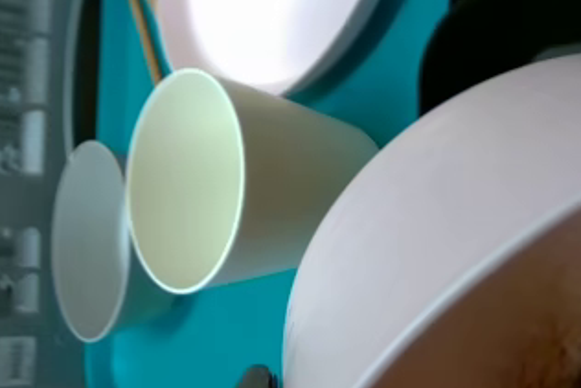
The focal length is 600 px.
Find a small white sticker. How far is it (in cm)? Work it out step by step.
Pixel: (15, 348)
Edges: (13, 337), (13, 385)
Span in pixels = 385 - 337 = 48 px
Real span ≈ 3.2 cm
Distance from the camera = focal length × real span / span in pixels = 600 × 3.2 / 48 = 40.0 cm
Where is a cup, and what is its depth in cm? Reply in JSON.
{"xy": [260, 162], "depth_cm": 18.9}
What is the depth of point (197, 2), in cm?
35.5
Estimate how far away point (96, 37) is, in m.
0.446
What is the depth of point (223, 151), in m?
0.236
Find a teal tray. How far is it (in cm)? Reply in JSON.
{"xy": [166, 368], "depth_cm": 37.6}
